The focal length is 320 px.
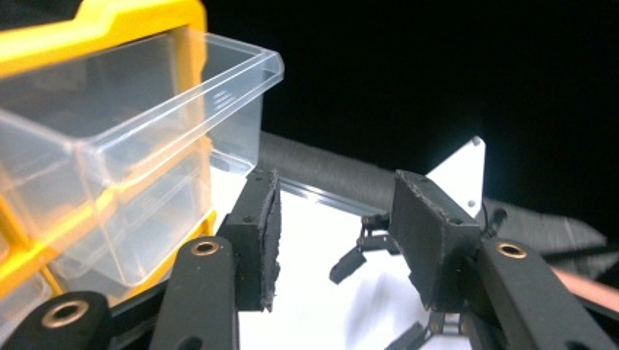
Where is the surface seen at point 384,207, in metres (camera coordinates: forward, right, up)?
(1.458, 0.344, -0.150)

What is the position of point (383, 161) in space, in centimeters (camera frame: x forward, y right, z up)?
(147.6, 34.2, 6.6)

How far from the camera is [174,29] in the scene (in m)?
0.190

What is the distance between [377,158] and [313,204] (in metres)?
1.021

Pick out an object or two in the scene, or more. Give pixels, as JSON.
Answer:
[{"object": "clear plastic drawer", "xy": [148, 123]}]

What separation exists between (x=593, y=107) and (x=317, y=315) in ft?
4.072

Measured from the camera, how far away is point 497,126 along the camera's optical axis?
119.9 centimetres

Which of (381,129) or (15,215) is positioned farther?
(381,129)

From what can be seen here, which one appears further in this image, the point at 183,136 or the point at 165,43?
the point at 165,43

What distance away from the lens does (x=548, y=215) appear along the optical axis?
1.351 m

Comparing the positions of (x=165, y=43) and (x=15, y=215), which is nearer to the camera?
(x=15, y=215)

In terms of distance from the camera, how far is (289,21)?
3.952ft

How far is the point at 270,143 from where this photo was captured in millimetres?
1521

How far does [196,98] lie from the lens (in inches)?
4.94

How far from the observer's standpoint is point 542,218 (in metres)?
1.512

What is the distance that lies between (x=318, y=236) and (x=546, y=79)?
1057 millimetres

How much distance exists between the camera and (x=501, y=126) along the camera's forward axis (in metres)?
1.193

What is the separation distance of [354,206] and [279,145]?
45.5cm
